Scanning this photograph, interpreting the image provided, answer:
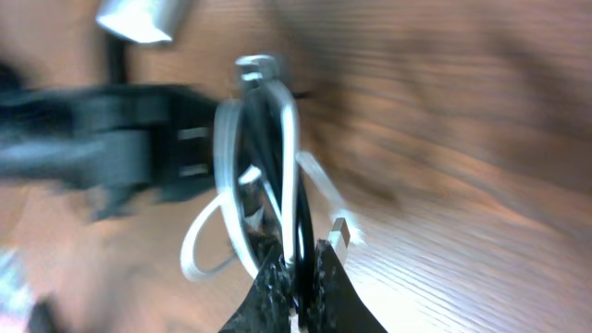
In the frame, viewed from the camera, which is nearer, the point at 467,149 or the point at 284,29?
the point at 467,149

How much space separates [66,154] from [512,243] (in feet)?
0.780

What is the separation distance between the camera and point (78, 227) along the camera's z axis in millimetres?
519

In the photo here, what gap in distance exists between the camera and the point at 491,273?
0.160 meters

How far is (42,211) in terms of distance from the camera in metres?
0.660

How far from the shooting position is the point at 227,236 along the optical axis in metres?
0.288

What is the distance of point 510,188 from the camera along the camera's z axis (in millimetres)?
161

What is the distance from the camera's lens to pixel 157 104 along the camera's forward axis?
0.149 metres

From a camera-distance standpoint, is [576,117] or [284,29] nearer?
[576,117]

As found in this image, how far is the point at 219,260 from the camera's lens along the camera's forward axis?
11.36 inches

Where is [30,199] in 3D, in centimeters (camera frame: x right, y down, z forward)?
(-64.3, 8.4, 72.9)

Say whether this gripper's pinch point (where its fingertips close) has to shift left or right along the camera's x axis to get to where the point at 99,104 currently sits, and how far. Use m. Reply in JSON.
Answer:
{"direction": "left", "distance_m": 0.089}

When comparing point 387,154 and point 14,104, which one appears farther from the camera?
point 387,154

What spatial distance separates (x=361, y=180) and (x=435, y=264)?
0.231 ft

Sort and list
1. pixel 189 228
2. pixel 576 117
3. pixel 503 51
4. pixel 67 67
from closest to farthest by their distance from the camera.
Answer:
pixel 576 117, pixel 503 51, pixel 189 228, pixel 67 67

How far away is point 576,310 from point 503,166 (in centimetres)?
7.3

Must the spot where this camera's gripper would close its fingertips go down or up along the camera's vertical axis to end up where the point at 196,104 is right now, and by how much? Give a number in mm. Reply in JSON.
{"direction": "up", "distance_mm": 68}

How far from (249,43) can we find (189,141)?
194 mm

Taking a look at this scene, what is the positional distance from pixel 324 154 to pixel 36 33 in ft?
2.744

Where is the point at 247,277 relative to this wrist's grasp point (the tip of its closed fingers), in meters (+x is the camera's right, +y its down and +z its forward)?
(-0.040, 0.063, 0.168)

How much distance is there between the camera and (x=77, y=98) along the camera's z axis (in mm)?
160

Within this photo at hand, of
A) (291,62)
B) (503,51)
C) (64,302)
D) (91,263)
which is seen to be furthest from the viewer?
(64,302)

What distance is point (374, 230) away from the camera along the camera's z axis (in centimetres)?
20.2

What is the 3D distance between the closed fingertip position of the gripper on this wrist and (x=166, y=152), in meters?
0.103

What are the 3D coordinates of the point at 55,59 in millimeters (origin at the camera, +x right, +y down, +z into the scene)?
(-590, -261, 736)

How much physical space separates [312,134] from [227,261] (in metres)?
0.144

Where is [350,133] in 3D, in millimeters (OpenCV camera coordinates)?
(43, -24, 227)
